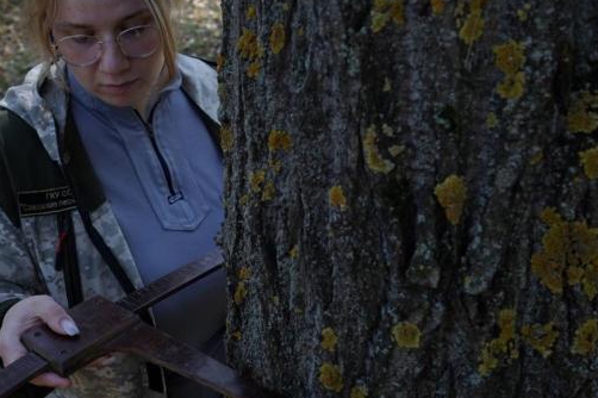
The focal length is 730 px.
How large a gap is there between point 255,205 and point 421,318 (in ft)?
1.07

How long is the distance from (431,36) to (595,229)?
0.35 meters

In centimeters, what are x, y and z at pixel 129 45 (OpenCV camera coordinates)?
(-47, -42, 198)

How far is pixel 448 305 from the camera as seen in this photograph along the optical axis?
1083 millimetres

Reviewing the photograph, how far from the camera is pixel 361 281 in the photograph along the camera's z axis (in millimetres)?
1120

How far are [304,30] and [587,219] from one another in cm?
47

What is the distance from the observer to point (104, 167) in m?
1.95

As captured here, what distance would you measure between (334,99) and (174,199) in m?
1.07

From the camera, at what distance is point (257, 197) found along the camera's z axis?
1213 mm

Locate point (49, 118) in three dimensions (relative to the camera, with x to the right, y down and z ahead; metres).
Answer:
(-0.64, -0.21, 1.82)

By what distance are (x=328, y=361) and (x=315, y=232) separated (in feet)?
0.72

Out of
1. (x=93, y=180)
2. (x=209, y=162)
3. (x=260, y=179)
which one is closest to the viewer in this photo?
(x=260, y=179)

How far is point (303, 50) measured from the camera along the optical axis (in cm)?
106

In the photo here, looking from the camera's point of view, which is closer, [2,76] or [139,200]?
[139,200]

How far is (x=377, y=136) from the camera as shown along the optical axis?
40.6 inches

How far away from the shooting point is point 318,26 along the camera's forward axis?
1.03 meters

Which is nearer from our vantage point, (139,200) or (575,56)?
(575,56)

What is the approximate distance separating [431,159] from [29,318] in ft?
2.89

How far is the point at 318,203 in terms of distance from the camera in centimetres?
112

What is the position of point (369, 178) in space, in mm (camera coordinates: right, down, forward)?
(101, -30, 1055)

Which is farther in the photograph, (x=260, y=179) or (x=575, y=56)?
(x=260, y=179)

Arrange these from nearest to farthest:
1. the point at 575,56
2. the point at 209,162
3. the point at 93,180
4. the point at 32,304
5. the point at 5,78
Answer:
the point at 575,56 → the point at 32,304 → the point at 93,180 → the point at 209,162 → the point at 5,78

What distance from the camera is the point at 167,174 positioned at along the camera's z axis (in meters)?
2.06
